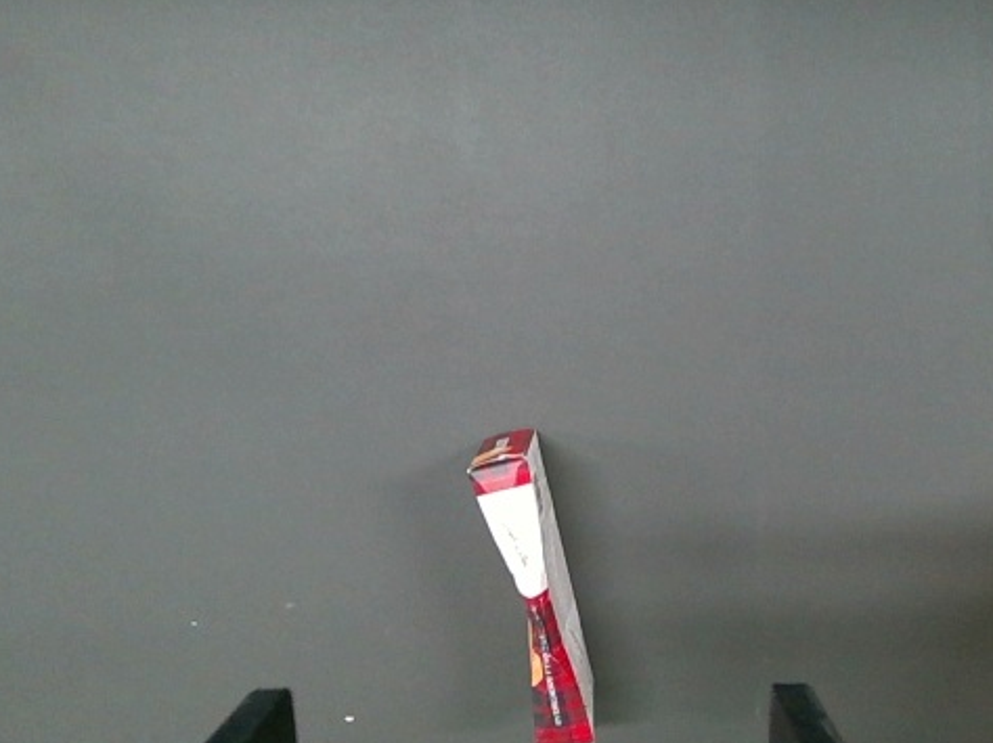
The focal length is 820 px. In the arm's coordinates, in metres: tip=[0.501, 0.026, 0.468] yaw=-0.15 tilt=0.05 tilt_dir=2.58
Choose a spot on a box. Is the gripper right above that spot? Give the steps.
Box: at (508, 474)
Spot straight below the gripper: (594, 413)
Gap right in the image ≈ -0.054 m
Gap up in the image ≈ -0.027 m
Image right, in the arm's axes = (cos(yaw), sin(yaw)) = (cos(-0.15), sin(-0.15)) = (0.989, -0.149)
Image up, in the arm's axes = (-sin(yaw), cos(yaw)) = (0.149, 0.989)
Move = gap right × image right + gap up × image up = -0.054 × (0.989, -0.149) + (-0.027) × (0.149, 0.989) = (-0.057, -0.019) m
New position = tip + move = (0.501, 0.026) + (-0.057, -0.019) = (0.444, 0.007) m
Length of the move = √((-0.057)² + (-0.019)²) = 0.060 m
Lined up (within 0.02 m)? 0.060 ≥ 0.02, so no
